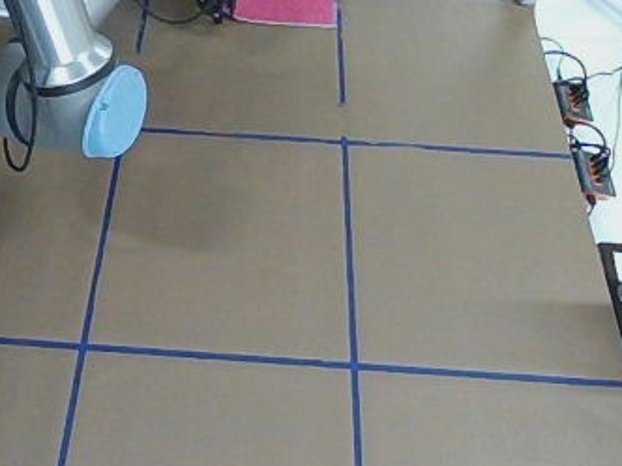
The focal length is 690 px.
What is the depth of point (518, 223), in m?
1.141
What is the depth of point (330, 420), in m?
0.959
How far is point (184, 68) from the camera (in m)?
1.337
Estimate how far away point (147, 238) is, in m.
1.121
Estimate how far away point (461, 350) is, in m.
1.019
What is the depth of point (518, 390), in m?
0.982
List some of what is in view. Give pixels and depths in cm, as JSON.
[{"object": "small orange connector box", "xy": [572, 94], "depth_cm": 137.9}]
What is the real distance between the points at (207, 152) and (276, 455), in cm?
51.3
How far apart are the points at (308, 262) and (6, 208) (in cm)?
50.9
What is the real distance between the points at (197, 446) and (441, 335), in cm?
39.5
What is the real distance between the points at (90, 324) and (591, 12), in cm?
131.3
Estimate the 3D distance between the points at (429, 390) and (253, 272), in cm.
30.7
